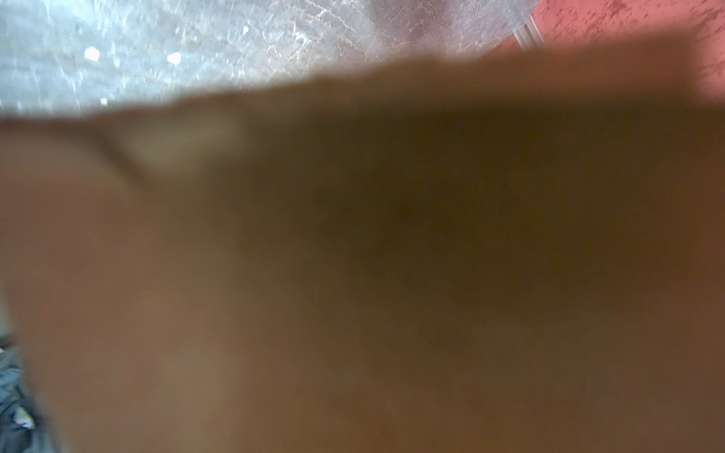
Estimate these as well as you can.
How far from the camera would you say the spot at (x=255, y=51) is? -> About 24.2 centimetres.
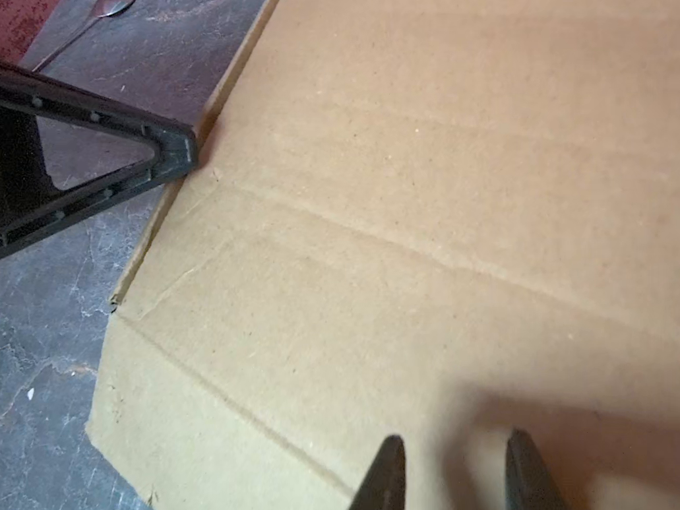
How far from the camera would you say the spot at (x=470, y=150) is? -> About 12.5 centimetres.
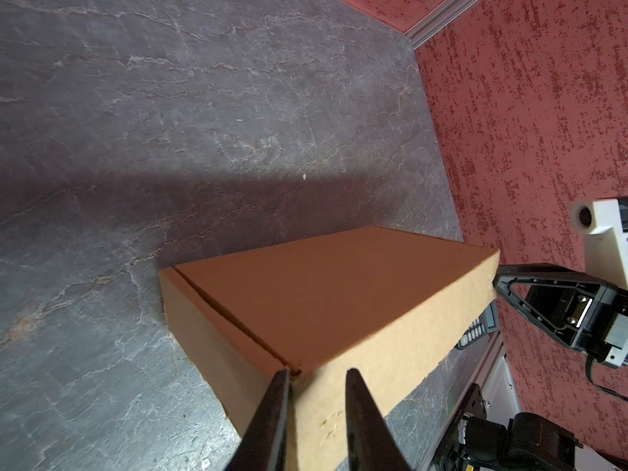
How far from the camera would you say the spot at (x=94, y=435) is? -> About 18.2 centimetres.
